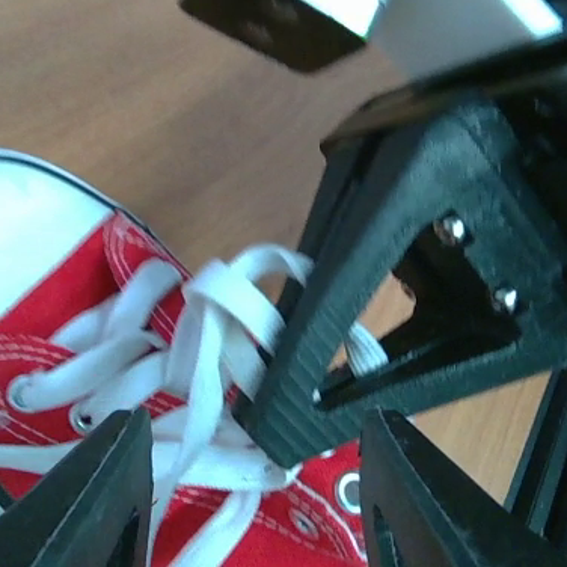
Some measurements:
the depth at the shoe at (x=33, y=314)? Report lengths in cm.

about 15.8 centimeters

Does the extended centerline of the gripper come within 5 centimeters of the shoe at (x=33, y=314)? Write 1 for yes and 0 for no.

0

